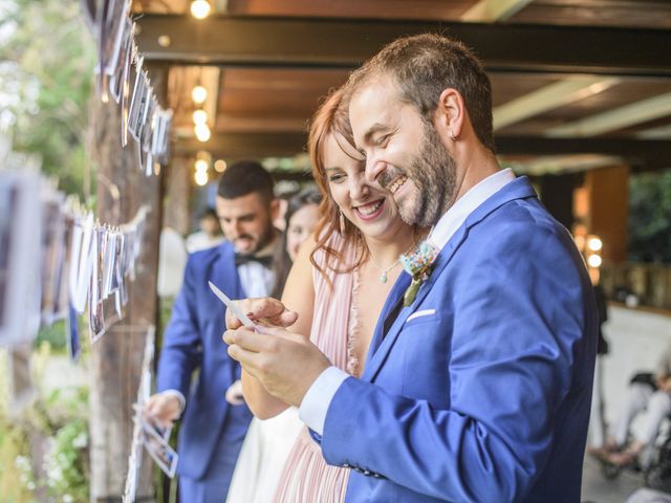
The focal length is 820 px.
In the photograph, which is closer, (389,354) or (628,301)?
(389,354)

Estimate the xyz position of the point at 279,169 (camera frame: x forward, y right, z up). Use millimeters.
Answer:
(13562, -925, 1358)

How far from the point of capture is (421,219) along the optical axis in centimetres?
150

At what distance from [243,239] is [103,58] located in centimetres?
218

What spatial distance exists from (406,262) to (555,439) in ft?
1.27

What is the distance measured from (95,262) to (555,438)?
2.77 ft

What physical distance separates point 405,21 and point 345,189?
198cm

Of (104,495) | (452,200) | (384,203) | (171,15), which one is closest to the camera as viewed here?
(452,200)

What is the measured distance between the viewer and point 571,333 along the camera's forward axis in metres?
1.28

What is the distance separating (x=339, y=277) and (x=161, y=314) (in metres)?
4.28

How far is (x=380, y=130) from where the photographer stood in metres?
1.47

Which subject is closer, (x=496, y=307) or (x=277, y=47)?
(x=496, y=307)

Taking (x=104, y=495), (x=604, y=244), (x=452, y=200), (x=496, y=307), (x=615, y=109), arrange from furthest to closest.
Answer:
(x=604, y=244), (x=615, y=109), (x=104, y=495), (x=452, y=200), (x=496, y=307)

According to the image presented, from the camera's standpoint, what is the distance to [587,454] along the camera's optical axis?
7.33 meters

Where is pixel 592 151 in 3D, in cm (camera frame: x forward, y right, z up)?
(963, 302, 117)

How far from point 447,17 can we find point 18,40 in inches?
97.6

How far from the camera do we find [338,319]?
2.04 meters

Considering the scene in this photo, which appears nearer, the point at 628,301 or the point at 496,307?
the point at 496,307

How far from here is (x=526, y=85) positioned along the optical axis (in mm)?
7453

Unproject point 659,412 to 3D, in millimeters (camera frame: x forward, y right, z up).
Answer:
(6598, 2604, -1292)

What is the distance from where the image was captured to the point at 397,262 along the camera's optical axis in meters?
2.06

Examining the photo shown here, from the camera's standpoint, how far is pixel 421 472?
1.25 metres

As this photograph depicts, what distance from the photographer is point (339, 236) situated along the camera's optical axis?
220cm
